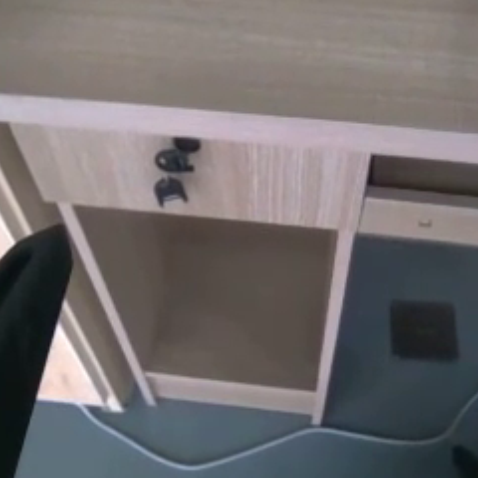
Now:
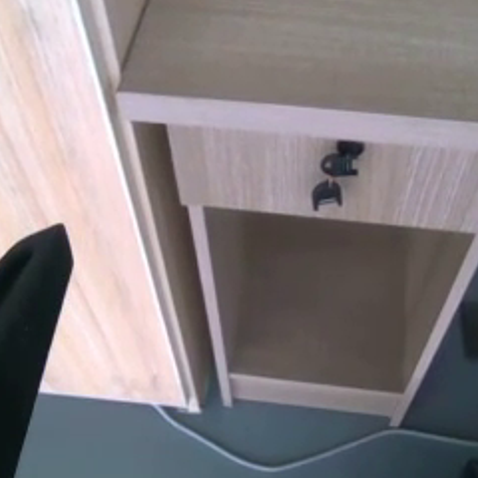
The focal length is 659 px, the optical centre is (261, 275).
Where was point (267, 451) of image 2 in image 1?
[189, 450]
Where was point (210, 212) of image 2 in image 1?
[80, 210]
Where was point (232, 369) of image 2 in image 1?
[147, 368]
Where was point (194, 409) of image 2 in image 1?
[115, 408]
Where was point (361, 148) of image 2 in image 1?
[197, 144]
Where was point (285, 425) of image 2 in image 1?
[208, 423]
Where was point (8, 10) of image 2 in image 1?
out of view
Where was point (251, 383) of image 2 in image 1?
[170, 382]
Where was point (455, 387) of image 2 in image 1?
[379, 385]
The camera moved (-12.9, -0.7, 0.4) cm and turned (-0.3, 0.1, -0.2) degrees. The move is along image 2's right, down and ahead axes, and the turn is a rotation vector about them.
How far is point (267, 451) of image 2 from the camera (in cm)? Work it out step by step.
Same point in image 1: (189, 450)
Lens distortion: small
Without the rotation = (189, 450) rotated by (0.3, -0.1, 0.2) degrees = (187, 446)
Parallax in x = 187 - 267 = -80 px
Pixels from centre = 187 - 261 = -74 px
Depth = (focal length · move right - pixels from centre · move ahead) / parallax = (659 · (-12.9) - (-74) · 0.4) / (-80) = (-8501.1 - (-29.6)) / (-80) = -8471.5 / (-80) = 105.9 cm
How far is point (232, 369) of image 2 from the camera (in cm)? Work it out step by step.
Same point in image 1: (147, 368)
Lens distortion: small
Without the rotation = (147, 368) rotated by (0.3, -0.1, 0.2) degrees = (146, 364)
Parallax in x = 146 - 232 = -86 px
Pixels from centre = 146 - 261 = -115 px
Depth = (focal length · move right - pixels from centre · move ahead) / parallax = (659 · (-12.9) - (-115) · 0.4) / (-86) = (-8501.1 - (-46)) / (-86) = -8455.1 / (-86) = 98.3 cm
